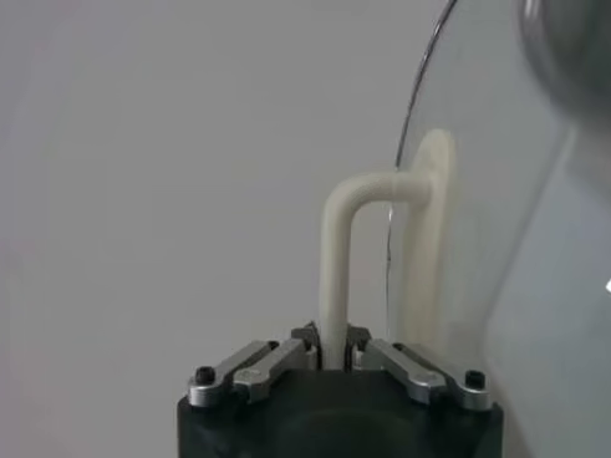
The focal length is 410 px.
Of the point at (347,171) and the point at (230,316), the lower depth value goes to the point at (347,171).
Measured in 3D, the distance from the point at (186,193) to the point at (347,171) is 22 cm.
From the viewpoint of this photo, the point at (345,117) is 51 cm away.
The camera sees the point at (46,128) at a depth of 53 cm.
Between the point at (85,295) and the point at (274,176), the one that lies farther from the camera is the point at (85,295).
The distance of the point at (46,128) from the point at (274,176) is about 30 cm.
The point at (186,193) sits 56 cm from the camera.
